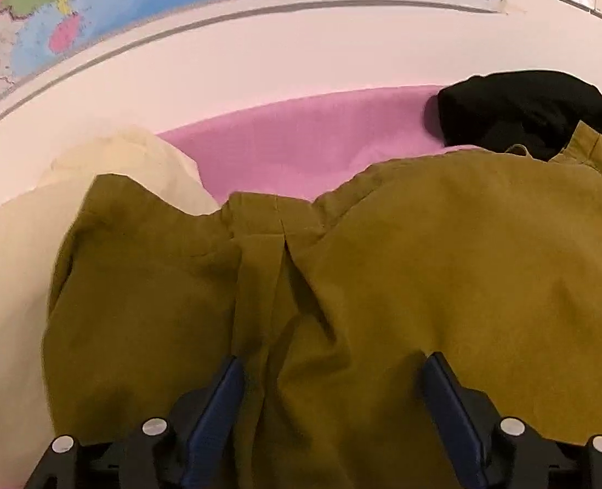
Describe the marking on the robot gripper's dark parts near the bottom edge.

Round, light grey dots

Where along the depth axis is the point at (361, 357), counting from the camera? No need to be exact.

0.10 metres.

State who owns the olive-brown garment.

The photo can't tell who owns it.

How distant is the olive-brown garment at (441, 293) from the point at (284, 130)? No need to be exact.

0.25 metres.

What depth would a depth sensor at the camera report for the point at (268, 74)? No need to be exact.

0.29 metres.

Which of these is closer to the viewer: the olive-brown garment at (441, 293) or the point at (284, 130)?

The olive-brown garment at (441, 293).

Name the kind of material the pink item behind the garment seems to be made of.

Fabric

